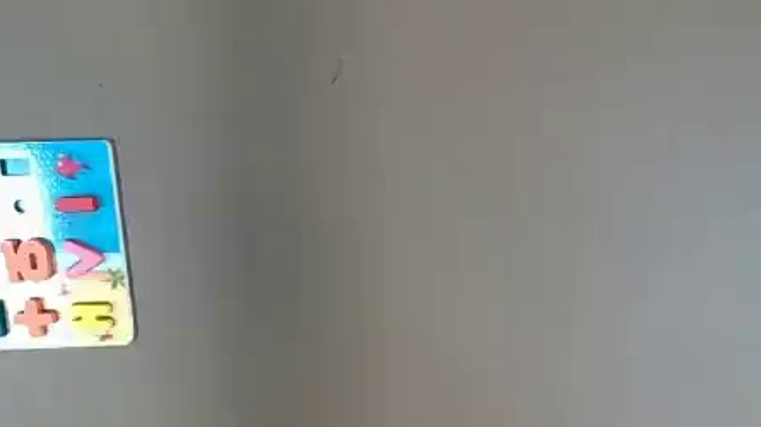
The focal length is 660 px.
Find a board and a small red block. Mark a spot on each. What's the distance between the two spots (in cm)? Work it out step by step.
Board: at (7, 241), depth ≈ 55.6 cm
Small red block: at (70, 204), depth ≈ 55.2 cm
Offset in the image plane ≈ 6.5 cm
Depth offset = 55.6 - 55.2 = 0.4 cm
Total distance = sqrt(offset in the image plane^2 + depth offset^2) = sqrt(6.5^2 + 0.4^2) = 6.5 cm
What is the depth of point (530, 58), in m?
0.539
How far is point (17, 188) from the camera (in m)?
0.549
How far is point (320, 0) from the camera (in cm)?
52.9
